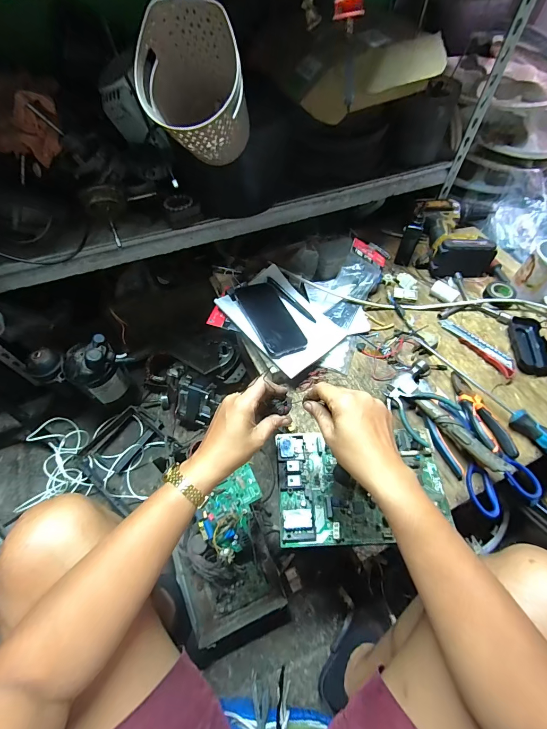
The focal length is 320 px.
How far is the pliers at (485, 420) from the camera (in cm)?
53.6
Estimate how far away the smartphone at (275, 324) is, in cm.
60.4
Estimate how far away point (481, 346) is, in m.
0.601
